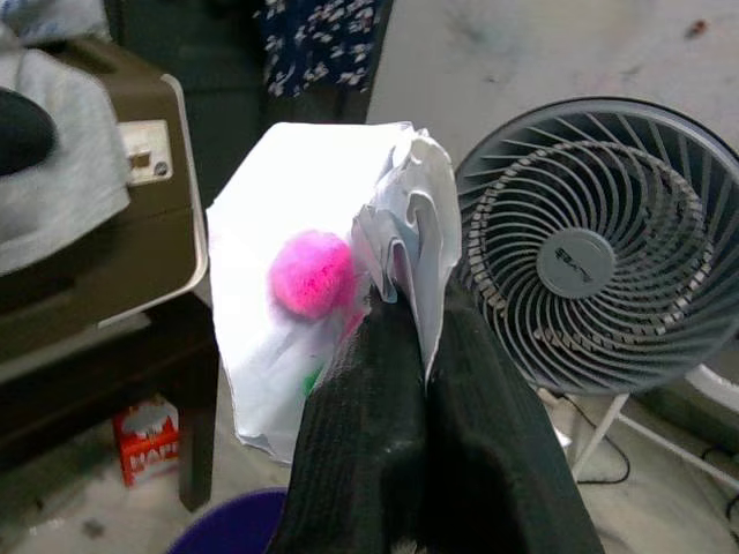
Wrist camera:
What's the actual width across the pink pompom, in cm? Answer: 2.1 centimetres
What depth does the camera see the pink pompom at, in cm? Answer: 11.2 centimetres
